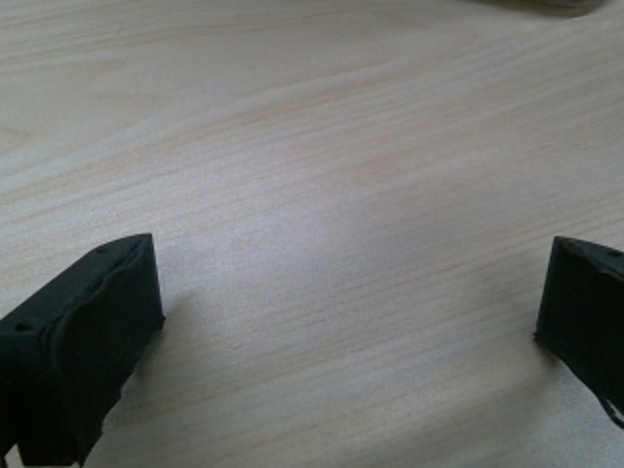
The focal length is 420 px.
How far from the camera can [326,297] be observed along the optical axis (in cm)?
10.3

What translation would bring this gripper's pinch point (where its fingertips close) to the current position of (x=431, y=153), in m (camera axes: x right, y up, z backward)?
(0.025, 0.031, -0.008)

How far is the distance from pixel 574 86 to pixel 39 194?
0.536ft

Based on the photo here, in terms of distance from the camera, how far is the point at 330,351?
0.097 m

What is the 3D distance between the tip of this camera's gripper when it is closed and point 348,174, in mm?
25

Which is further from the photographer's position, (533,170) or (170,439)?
(533,170)

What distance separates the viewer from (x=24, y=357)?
0.189 ft

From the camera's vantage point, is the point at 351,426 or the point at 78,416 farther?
the point at 351,426

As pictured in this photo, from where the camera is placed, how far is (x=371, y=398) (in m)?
0.092

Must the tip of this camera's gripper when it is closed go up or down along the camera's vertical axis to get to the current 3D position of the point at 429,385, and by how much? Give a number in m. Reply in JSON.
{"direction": "down", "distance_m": 0.026}

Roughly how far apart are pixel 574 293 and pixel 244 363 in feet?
0.226

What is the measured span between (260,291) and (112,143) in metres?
0.064

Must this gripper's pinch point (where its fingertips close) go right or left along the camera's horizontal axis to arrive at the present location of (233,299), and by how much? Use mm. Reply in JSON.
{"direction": "left", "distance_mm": 29}

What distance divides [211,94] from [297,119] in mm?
29

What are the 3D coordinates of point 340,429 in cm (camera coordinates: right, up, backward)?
(0.6, -4.1, -8.9)

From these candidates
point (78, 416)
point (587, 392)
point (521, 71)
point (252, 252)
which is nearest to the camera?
point (78, 416)

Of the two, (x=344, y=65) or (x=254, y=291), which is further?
(x=344, y=65)

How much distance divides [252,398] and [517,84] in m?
0.122

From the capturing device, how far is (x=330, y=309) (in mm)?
101

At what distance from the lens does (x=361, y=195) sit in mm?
115

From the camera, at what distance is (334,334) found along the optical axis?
99mm

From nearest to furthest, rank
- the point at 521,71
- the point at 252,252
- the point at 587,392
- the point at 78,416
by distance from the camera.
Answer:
the point at 78,416 → the point at 587,392 → the point at 252,252 → the point at 521,71

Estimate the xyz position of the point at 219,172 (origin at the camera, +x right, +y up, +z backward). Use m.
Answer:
(-0.026, 0.017, -0.118)

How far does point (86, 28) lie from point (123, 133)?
0.175ft

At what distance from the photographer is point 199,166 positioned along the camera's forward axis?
11.9cm

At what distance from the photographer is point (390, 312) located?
0.331 feet

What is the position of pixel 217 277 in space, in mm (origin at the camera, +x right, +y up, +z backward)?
(-23, -11, -105)
